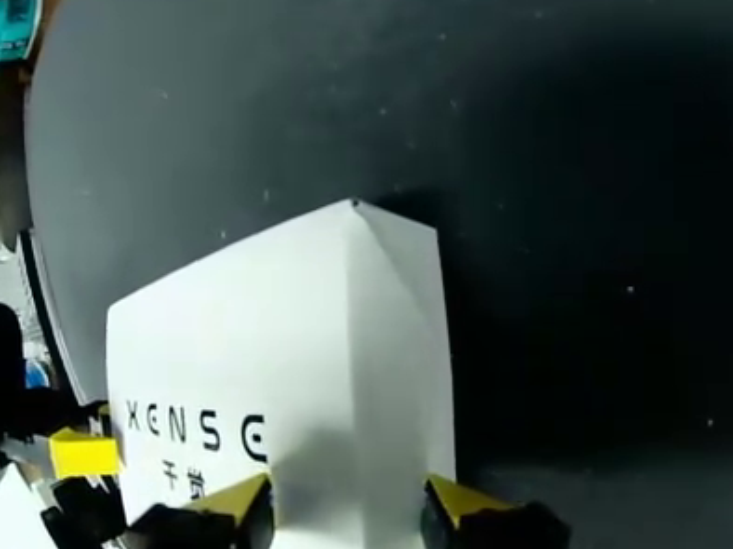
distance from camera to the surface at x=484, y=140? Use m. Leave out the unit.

0.110

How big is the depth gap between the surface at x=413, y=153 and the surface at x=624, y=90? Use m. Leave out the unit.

0.042

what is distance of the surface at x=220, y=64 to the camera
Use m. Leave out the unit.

0.166

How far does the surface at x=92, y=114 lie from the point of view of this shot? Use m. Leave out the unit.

0.277

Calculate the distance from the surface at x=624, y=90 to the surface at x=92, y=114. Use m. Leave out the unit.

0.391

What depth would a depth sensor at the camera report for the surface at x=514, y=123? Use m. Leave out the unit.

0.104

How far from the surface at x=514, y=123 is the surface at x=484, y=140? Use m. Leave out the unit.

0.011

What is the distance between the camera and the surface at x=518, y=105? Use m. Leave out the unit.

0.102

